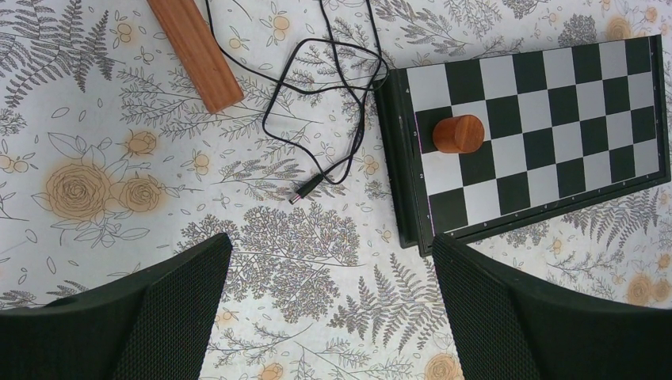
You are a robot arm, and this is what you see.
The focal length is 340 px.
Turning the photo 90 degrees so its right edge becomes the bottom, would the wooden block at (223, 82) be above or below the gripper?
Above.
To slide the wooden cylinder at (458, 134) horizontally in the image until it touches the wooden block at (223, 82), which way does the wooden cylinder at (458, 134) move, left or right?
Left.
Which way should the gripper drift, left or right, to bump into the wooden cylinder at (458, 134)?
Right.
